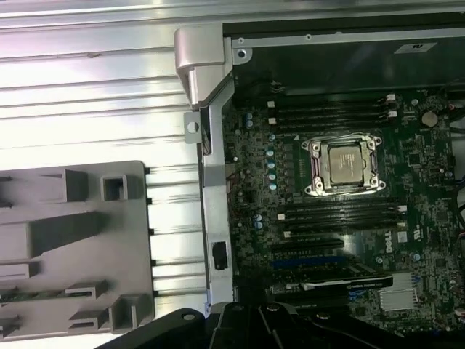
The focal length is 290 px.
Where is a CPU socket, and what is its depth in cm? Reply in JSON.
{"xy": [343, 160], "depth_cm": 35.2}
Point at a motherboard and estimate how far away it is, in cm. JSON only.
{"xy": [341, 182], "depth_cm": 35.1}
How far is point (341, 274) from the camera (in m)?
0.295
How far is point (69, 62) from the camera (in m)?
0.377
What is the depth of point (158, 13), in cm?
38.0
